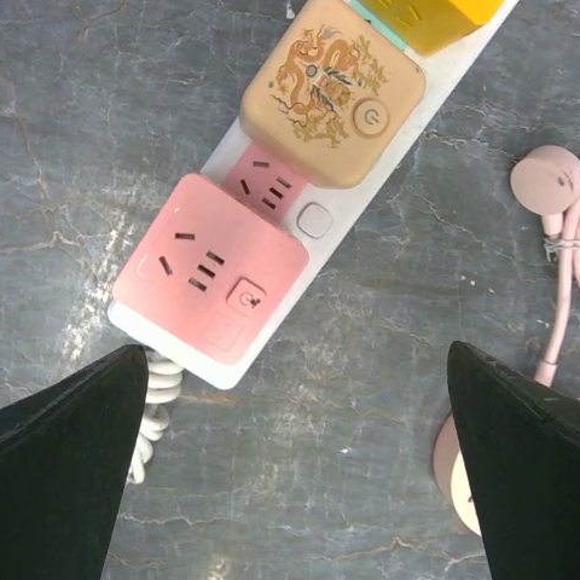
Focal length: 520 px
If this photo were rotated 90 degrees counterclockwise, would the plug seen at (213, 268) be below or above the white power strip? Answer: below
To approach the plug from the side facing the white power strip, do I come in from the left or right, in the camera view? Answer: right
